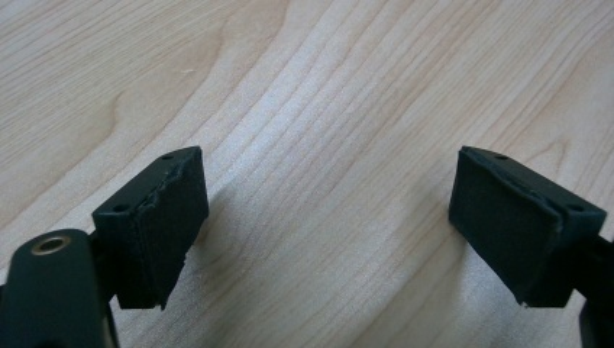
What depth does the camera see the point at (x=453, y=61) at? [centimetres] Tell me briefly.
The depth of the point at (x=453, y=61) is 12.9 centimetres.
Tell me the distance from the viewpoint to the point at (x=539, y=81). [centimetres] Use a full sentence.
Relative to the camera, the point at (x=539, y=81) sits at a depth of 12.5 centimetres.
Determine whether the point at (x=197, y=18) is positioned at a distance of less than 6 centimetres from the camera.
Nope.
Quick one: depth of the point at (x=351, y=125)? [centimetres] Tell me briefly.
The depth of the point at (x=351, y=125) is 11.7 centimetres.
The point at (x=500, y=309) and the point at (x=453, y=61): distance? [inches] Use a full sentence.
The vector from the point at (x=500, y=309) to the point at (x=453, y=61) has a length of 3.7 inches.
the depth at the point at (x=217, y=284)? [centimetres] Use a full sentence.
Along the camera's viewing axis, the point at (x=217, y=284) is 9.4 centimetres out.
